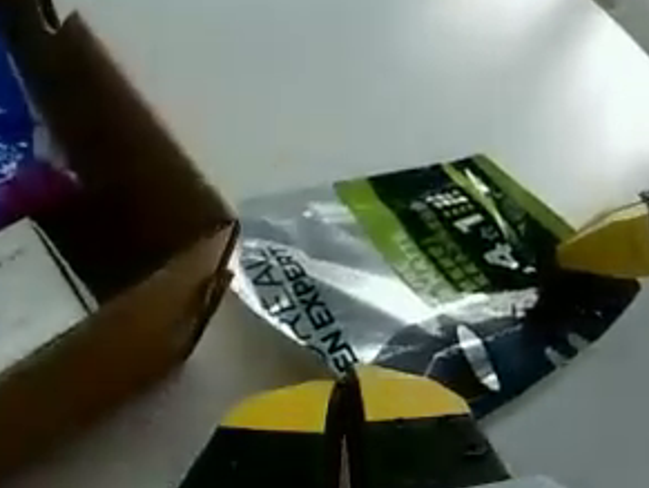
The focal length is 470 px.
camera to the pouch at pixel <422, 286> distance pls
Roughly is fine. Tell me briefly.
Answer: Estimated at 172 millimeters.
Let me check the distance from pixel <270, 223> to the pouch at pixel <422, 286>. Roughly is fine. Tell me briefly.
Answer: roughly 60 millimeters
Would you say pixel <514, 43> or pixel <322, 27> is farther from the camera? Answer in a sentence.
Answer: Pixel <514, 43> sits farther back.
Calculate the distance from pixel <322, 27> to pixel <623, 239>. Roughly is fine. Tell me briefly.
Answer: Roughly 205 millimeters.
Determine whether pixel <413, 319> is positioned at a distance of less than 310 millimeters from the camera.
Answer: yes
